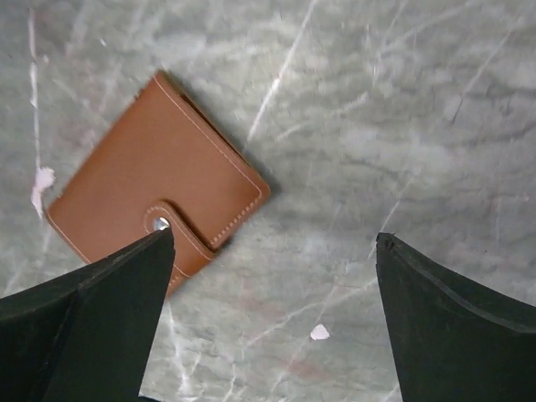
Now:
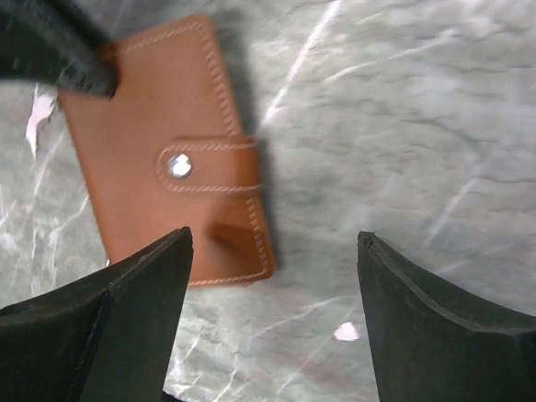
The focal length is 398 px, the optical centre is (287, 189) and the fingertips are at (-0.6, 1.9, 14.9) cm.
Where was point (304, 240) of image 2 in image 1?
[276, 263]
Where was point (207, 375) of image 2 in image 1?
[210, 385]
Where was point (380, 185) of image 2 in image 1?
[329, 213]
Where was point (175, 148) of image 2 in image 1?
[158, 209]
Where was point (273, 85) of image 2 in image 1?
[238, 144]
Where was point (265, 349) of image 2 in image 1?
[257, 356]
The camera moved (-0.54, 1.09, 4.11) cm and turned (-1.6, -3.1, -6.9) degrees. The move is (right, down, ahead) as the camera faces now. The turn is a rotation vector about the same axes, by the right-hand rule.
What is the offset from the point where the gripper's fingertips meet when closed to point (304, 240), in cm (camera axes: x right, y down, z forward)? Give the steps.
In image 1: (276, 263)
Lens distortion: small, but the shift is too small to rely on once the turn is undone
Estimated depth ≈ 16.3 cm
Right of the camera = (x - centre x) * depth / focal length = (304 - 287) * 16.3 / 398 = 0.7 cm
Down from the camera = (y - centre y) * depth / focal length = (240 - 189) * 16.3 / 398 = 2.1 cm
From the fingertips = (right, down, depth) - fingertips = (0.7, 2.1, 16.3) - (-0.6, 1.9, 14.9) = (1.3, 0.2, 1.4) cm
Between the fingers? maybe
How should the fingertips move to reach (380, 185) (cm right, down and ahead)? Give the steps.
In image 1: (329, 213)
Lens distortion: small
With the camera's turn undone = (329, 213) rotated by (1.6, 3.1, 6.9) degrees = (348, 208)
Shift in x = 348 - 380 = -32 px
Pixels from centre = 348 - 287 = 61 px
Depth = (focal length * move right - pixels from centre * move ahead) / shift = (398 * (-0.54) - 61 * 4.11) / (-32) = (-214.92 - 250.71) / (-32) = -465.63 / (-32) = 14.6 cm
Right of the camera = (x - centre x) * depth / focal length = (380 - 287) * 14.6 / 398 = 3.4 cm
Down from the camera = (y - centre y) * depth / focal length = (185 - 189) * 14.6 / 398 = -0.1 cm
From the fingertips = (right, down, depth) - fingertips = (3.4, -0.1, 14.6) - (-0.6, 1.9, 14.9) = (4.0, -2.0, -0.3) cm
Between the fingers? maybe
